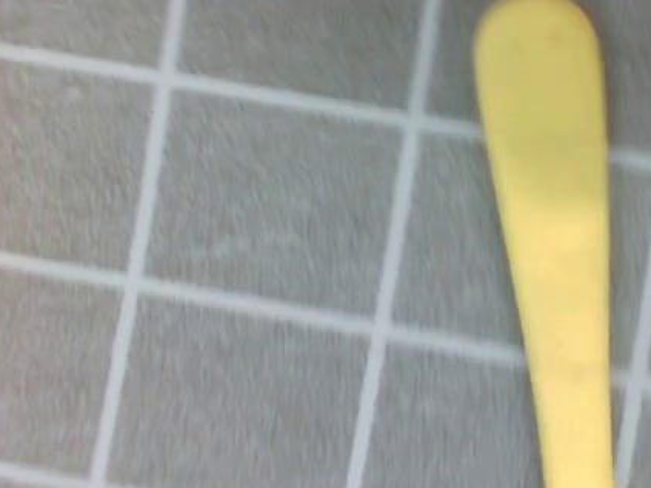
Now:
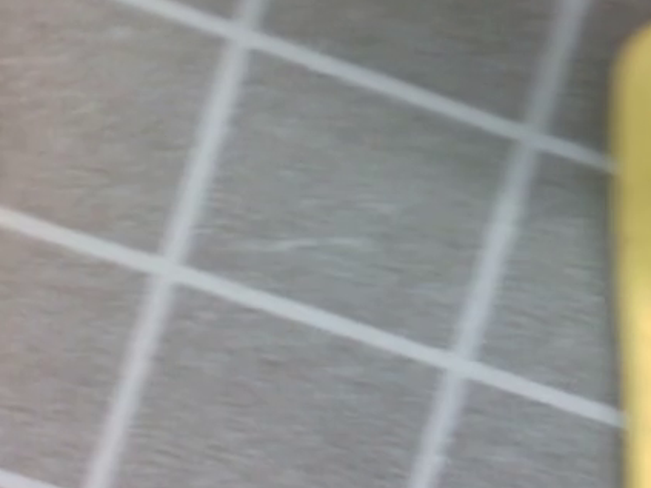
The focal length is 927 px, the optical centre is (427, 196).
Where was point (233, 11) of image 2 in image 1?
[156, 60]
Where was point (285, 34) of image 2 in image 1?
[198, 72]
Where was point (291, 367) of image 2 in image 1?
[242, 349]
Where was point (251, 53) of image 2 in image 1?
[175, 92]
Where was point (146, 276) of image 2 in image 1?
[118, 291]
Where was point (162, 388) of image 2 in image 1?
[140, 380]
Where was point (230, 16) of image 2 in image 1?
[154, 65]
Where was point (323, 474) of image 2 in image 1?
[282, 437]
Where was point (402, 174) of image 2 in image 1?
[311, 172]
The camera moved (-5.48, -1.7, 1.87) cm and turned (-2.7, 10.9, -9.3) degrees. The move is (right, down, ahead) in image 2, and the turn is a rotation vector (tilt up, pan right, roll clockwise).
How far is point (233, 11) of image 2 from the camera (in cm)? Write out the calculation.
Same point in image 1: (156, 60)
Lens distortion: small
With the camera's turn undone = (156, 60) rotated by (2.7, -10.9, 9.3) degrees = (-20, -58)
Shift in x = -20 - 233 = -253 px
Pixels from centre = -20 - 427 = -447 px
Depth = (focal length * move right - pixels from centre * move ahead) / shift = (927 * (-5.48) - (-447) * 1.87) / (-253) = (-5079.96 - (-835.89)) / (-253) = -4244.07 / (-253) = 16.8 cm
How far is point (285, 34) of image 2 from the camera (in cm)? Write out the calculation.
Same point in image 1: (198, 72)
Lens distortion: small
With the camera's turn undone = (198, 72) rotated by (2.7, -10.9, 9.3) degrees = (26, -36)
Shift in x = 26 - 285 = -259 px
Pixels from centre = 26 - 427 = -401 px
Depth = (focal length * move right - pixels from centre * move ahead) / shift = (927 * (-5.48) - (-401) * 1.87) / (-259) = (-5079.96 - (-749.87)) / (-259) = -4330.09 / (-259) = 16.7 cm
